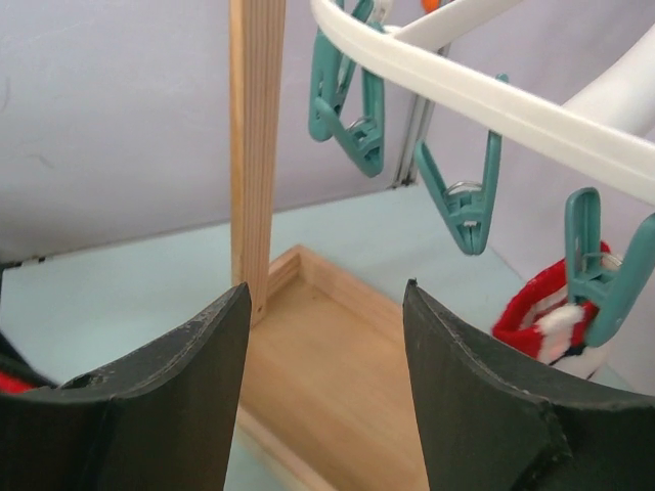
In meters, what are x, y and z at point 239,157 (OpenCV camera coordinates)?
(-0.078, -0.079, 0.394)

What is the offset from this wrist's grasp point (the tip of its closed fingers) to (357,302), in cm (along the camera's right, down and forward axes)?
(4.0, 5.8, 43.0)

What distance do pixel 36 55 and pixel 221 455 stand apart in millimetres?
589

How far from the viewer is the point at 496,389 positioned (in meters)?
0.07

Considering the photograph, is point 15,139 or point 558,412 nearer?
point 558,412

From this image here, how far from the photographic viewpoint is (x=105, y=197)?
2.200 ft

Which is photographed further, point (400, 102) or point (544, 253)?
point (400, 102)

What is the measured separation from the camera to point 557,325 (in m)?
0.17

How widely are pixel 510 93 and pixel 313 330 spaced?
0.47 meters

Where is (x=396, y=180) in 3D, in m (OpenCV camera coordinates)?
(0.141, -0.133, 0.902)

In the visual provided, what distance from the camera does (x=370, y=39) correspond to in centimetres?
17.0

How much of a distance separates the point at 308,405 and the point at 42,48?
0.52 metres

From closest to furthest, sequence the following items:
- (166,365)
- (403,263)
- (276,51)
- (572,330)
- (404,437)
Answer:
(166,365) → (572,330) → (276,51) → (404,437) → (403,263)

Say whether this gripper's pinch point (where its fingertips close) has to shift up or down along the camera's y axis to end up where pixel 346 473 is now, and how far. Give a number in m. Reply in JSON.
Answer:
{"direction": "down", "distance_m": 0.213}

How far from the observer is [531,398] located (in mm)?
60

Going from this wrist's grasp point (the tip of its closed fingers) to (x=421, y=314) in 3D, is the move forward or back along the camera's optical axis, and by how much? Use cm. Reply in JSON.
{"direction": "back", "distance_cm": 2.9}

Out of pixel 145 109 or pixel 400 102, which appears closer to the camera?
pixel 145 109

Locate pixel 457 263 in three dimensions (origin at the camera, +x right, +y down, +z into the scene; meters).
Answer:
(0.205, 0.028, 0.693)

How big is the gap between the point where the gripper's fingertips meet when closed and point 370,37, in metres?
0.10

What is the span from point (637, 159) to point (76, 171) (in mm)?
679

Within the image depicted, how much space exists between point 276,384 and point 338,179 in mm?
450

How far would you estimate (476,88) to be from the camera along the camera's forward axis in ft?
0.47

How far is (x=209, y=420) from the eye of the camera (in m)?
0.10

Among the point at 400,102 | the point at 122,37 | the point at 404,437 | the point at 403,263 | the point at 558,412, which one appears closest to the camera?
the point at 558,412

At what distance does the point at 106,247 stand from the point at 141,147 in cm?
18.7

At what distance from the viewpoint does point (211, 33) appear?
22.95 inches

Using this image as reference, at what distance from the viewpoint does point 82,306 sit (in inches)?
22.48
